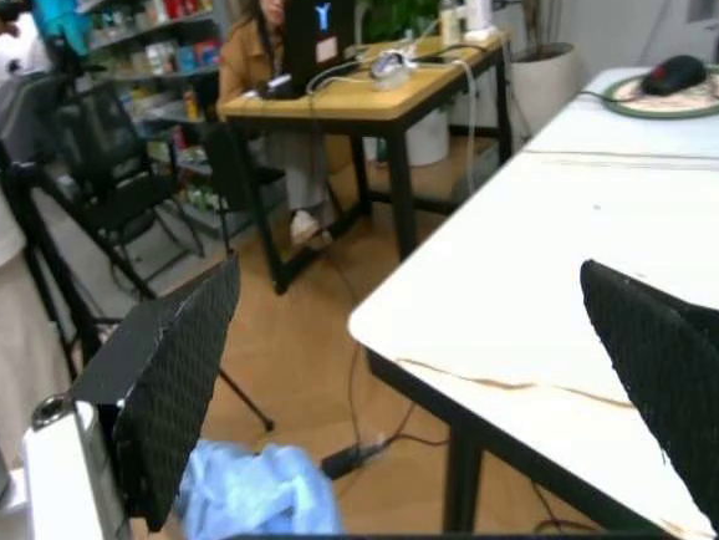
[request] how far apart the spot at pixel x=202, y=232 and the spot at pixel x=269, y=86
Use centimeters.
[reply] 144
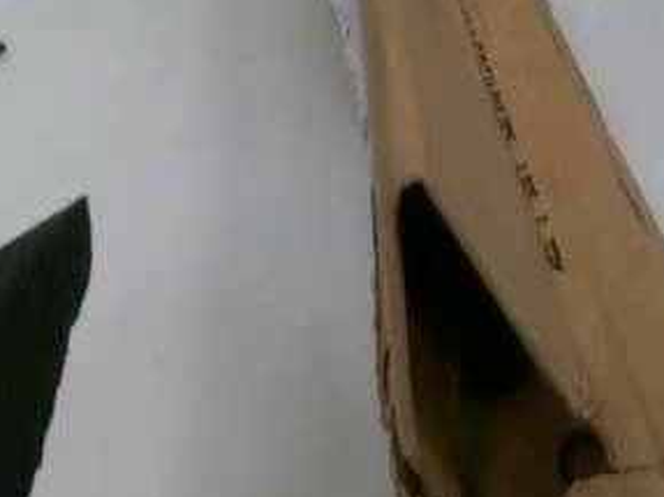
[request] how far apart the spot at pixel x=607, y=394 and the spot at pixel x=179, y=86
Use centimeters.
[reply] 16
